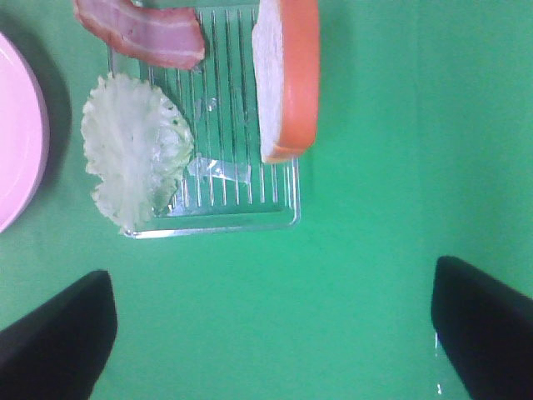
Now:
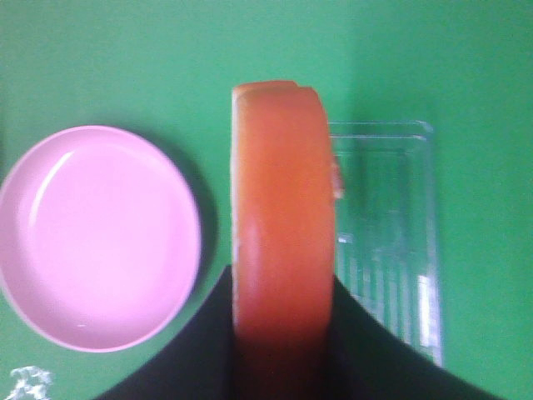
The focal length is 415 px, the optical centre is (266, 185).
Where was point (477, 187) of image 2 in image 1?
[340, 38]
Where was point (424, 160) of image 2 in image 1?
hidden
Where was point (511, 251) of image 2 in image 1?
[375, 100]
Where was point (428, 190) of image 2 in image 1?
hidden
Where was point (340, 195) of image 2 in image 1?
[201, 59]
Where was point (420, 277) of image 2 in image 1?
hidden
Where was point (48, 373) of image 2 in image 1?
out of view
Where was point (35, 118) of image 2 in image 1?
out of view
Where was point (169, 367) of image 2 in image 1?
on the gripper
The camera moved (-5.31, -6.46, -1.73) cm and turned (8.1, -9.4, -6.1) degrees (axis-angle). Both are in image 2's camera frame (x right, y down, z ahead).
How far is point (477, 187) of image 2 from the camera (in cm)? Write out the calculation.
Match in image 1: (340, 38)
Lens distortion: small
Without the rotation = (340, 38) rotated by (-8.1, 9.4, 6.1) degrees = (421, 108)
Shift in y = 108 - 187 = -79 px
Pixels from centre = 108 - 185 = -77 px
Depth = (focal length * move down - pixels from centre * move ahead) / shift = (415 * (-6.46) - (-77) * (-1.73)) / (-79) = (-2680.9 - 133.21) / (-79) = -2814.11 / (-79) = 35.6 cm
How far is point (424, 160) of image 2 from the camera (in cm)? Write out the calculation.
Match in image 1: hidden, so can't triangulate
Estimated depth ~ 36.9 cm
